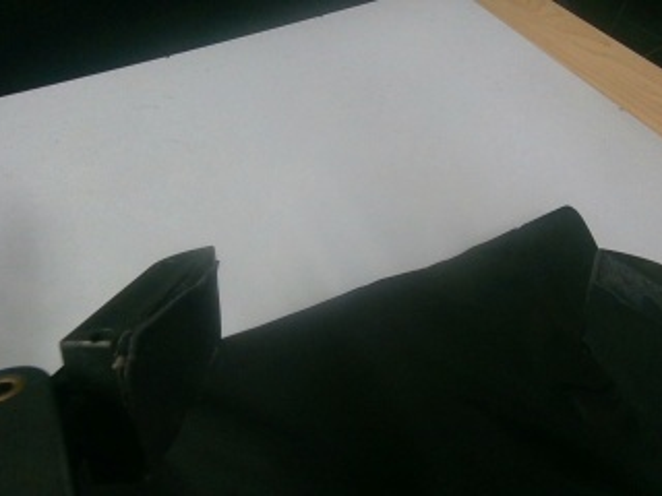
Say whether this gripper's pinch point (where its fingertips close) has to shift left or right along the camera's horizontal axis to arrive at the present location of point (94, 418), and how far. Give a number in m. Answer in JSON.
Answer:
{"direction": "left", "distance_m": 0.048}

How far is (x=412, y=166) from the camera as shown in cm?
25.8

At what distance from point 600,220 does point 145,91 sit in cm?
29.3

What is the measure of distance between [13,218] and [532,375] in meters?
0.266

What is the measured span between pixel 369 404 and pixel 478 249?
90 mm

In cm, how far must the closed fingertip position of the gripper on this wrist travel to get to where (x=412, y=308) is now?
9.0

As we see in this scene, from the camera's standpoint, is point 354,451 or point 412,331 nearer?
point 354,451

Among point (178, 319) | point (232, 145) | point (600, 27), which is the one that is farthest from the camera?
point (600, 27)

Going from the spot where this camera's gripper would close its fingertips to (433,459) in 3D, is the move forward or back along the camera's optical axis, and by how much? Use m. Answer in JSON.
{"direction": "forward", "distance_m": 0.048}

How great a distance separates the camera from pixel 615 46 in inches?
14.29

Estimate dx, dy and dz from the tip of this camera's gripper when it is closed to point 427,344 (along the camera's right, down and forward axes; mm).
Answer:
(25, 34, 75)

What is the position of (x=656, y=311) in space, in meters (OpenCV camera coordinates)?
(0.054, 0.010, 0.071)

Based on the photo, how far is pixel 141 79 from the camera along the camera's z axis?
31.7 centimetres

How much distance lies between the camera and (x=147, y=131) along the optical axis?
28.4 cm

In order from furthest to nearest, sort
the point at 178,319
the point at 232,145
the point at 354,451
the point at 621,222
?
1. the point at 232,145
2. the point at 621,222
3. the point at 354,451
4. the point at 178,319

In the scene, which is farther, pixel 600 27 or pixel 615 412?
pixel 600 27

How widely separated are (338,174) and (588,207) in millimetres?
138

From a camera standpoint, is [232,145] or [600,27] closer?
[232,145]

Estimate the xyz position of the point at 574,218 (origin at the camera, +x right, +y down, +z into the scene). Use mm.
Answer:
(120, -15, 216)

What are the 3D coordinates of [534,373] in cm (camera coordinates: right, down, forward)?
(8.2, 5.1, 17.7)

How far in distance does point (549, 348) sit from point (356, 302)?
0.273 ft

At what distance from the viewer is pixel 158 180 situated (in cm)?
25.8

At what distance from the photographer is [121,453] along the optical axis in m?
0.066

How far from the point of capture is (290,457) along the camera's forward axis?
6.41 inches

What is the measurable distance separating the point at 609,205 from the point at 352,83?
7.01 inches

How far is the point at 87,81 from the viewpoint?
1.041 feet

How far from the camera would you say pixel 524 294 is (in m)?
0.197
